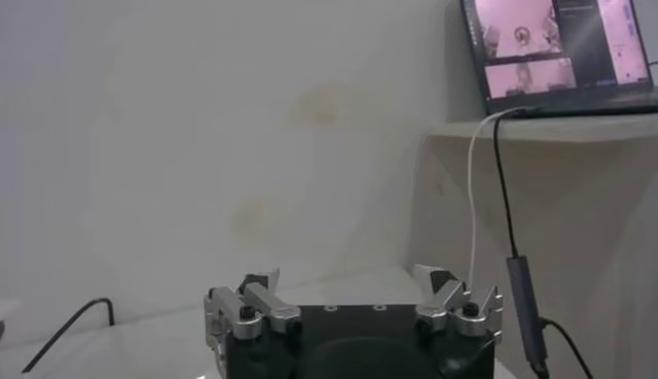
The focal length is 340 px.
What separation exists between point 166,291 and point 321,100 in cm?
43.5

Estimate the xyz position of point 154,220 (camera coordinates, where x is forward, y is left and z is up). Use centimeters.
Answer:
(57.2, 30.1, -4.2)

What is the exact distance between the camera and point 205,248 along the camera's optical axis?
59.6 centimetres

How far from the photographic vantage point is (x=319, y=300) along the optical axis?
58.1cm

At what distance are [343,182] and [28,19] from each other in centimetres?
55.2

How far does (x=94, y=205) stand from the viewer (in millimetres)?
553

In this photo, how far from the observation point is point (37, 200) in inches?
21.23

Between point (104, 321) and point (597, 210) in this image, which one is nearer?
point (104, 321)

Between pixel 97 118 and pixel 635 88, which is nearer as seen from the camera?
pixel 97 118

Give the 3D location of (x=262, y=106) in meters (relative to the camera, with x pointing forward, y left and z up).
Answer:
(0.587, 0.120, 0.154)

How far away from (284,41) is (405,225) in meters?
0.41

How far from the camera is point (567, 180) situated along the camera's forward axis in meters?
0.75

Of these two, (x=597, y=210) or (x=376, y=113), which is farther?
(x=597, y=210)

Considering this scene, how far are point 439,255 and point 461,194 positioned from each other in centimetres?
13.6

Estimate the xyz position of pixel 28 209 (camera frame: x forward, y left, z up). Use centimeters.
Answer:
(53.7, 48.6, -2.2)

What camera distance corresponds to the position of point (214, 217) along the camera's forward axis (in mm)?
593

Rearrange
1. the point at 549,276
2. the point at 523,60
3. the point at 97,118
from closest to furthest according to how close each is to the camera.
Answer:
1. the point at 97,118
2. the point at 523,60
3. the point at 549,276

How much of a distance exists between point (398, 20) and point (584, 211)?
605mm

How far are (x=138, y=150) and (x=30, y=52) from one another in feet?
0.68

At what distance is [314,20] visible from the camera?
0.59 meters

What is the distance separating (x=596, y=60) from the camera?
0.63 metres

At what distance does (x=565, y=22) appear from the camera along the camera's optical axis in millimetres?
627

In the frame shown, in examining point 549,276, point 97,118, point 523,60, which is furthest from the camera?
point 549,276
